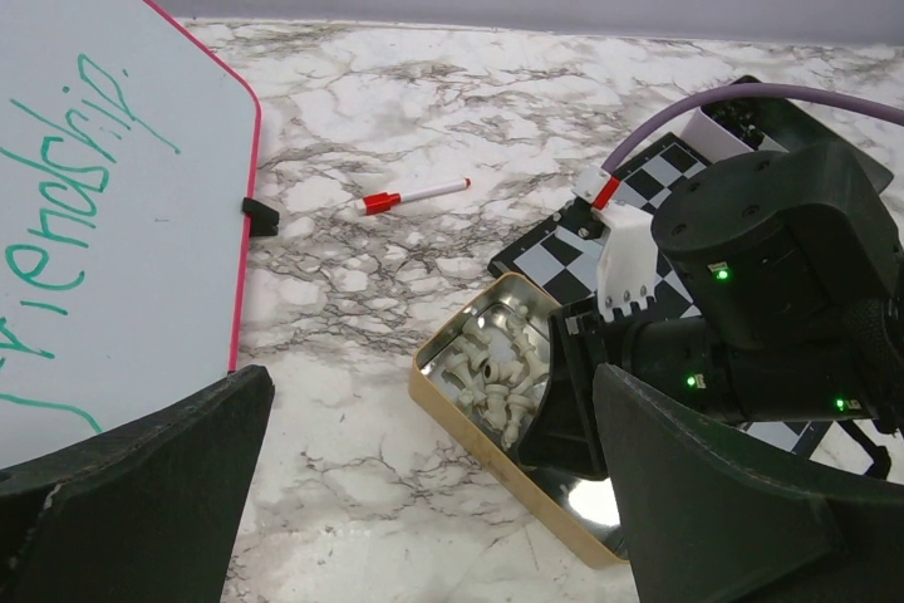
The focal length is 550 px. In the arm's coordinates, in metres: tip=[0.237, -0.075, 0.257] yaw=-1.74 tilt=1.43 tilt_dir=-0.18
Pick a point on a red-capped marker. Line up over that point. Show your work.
Red-capped marker: at (376, 204)
Going straight down, the gripper lands at: (390, 535)
Gap right in the picture ≈ -0.030 m
Gap up in the picture ≈ 0.268 m
Picture right, in the arm's axes = (cos(yaw), sin(yaw)) = (cos(-1.74), sin(-1.74)) = (-0.168, -0.986)
Picture up, in the arm's axes = (-sin(yaw), cos(yaw)) = (0.986, -0.168)
Move = gap right × picture right + gap up × picture up = -0.030 × (-0.168, -0.986) + 0.268 × (0.986, -0.168) = (0.269, -0.015) m
Goal = tip + move = (0.237, -0.075) + (0.269, -0.015) = (0.506, -0.090) m
Length of the move = √(0.269² + (-0.015)²) = 0.269 m
Lined up to begin with (within 0.02 m)? 0.269 ≥ 0.02, so no
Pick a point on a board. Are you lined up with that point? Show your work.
Board: at (91, 119)
Going straight down, the gripper lands at: (390, 535)
Gap right in the picture ≈ -0.204 m
Gap up in the picture ≈ 0.214 m
Picture right, in the arm's axes = (cos(yaw), sin(yaw)) = (cos(-1.74), sin(-1.74)) = (-0.168, -0.986)
Picture up, in the arm's axes = (-sin(yaw), cos(yaw)) = (0.986, -0.168)
Move = gap right × picture right + gap up × picture up = -0.204 × (-0.168, -0.986) + 0.214 × (0.986, -0.168) = (0.245, 0.165) m
Goal = tip + move = (0.237, -0.075) + (0.245, 0.165) = (0.482, 0.090) m
Length of the move = √(0.245² + 0.165²) = 0.295 m
Lined up (within 0.02 m)? 0.295 ≥ 0.02, so no
